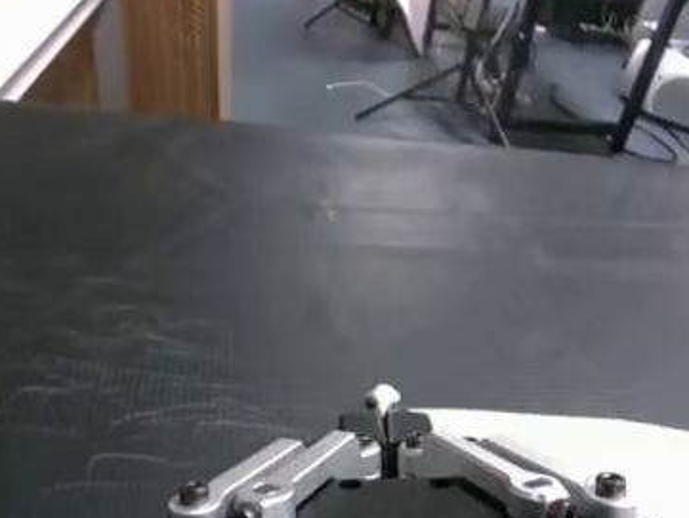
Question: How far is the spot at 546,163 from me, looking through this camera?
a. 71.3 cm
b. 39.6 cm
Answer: b

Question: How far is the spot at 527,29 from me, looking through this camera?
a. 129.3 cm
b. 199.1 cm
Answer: b

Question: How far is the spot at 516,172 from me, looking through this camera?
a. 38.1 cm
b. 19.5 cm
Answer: a

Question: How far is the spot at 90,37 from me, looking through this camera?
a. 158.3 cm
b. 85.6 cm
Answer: b

